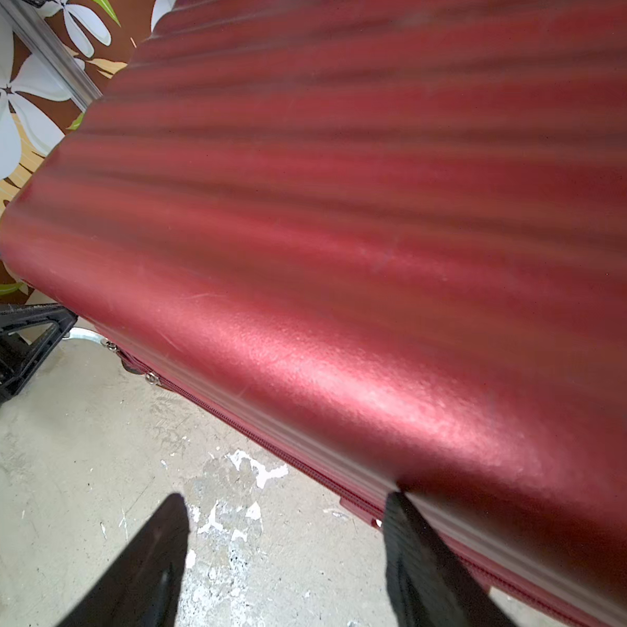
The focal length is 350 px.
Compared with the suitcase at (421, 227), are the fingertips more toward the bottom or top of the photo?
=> bottom
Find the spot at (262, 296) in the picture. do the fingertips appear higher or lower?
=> lower
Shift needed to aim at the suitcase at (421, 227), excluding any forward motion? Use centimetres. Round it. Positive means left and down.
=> [-4, -6]
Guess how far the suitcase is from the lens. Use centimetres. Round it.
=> 9
